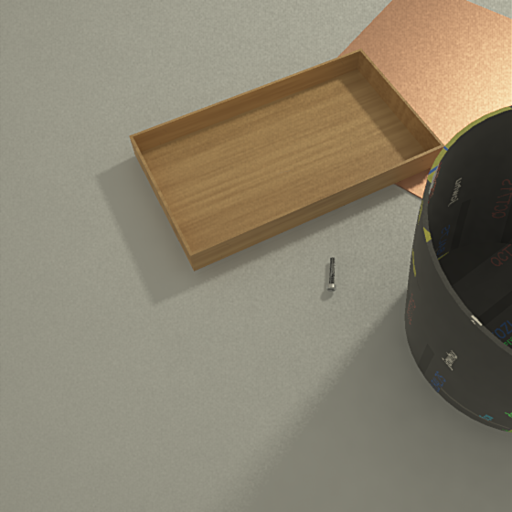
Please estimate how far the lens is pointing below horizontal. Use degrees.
~60 degrees
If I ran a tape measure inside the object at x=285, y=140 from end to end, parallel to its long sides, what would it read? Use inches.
~9 inches
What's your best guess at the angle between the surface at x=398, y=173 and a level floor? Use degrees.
~90 degrees
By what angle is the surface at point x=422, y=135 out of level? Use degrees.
~90 degrees
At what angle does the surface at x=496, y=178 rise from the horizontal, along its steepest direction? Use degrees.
~82 degrees
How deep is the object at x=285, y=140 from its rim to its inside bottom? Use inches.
~1 inch
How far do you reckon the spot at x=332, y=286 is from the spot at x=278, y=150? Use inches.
~6 inches
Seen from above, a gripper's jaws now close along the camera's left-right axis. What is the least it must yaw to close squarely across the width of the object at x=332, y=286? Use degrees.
~8 degrees
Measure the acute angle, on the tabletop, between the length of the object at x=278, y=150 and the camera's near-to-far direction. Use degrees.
~66 degrees
